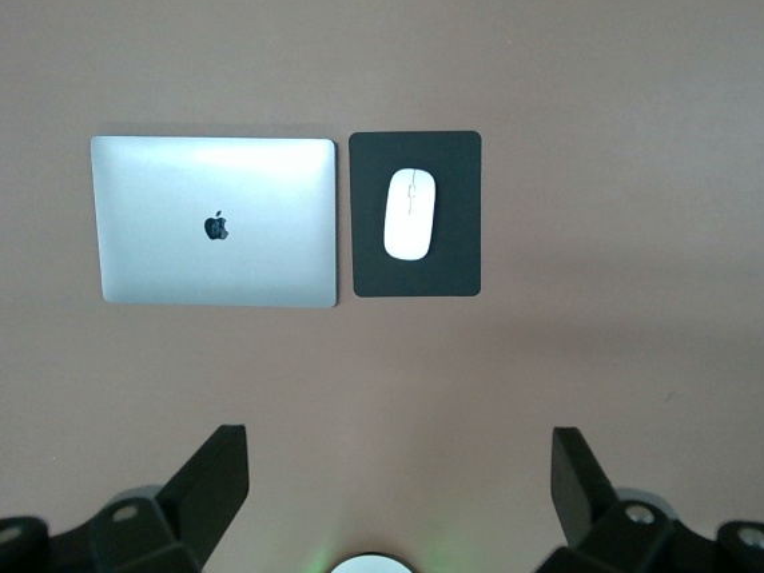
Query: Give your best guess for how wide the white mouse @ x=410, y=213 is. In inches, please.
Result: About 2.3 in
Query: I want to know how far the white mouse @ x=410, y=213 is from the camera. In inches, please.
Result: About 25.2 in
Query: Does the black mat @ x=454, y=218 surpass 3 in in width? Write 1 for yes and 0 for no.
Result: 1
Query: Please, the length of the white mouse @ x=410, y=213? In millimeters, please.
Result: About 112 mm
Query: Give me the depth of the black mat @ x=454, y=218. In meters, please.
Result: About 0.656 m
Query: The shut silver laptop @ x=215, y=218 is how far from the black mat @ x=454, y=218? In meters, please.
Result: About 0.301 m
